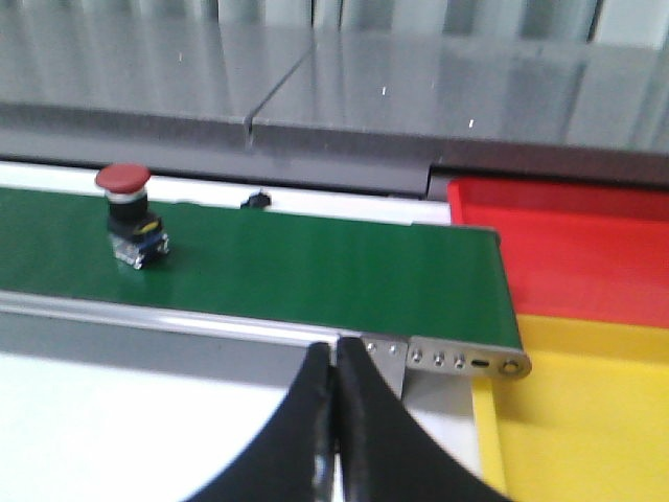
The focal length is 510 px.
Distance from the claw tips to the yellow tray located at (586, 419) is estimated at 34 centimeters.
Distance from the claw tips to the red button located at (130, 213) is estimated at 32 centimeters.
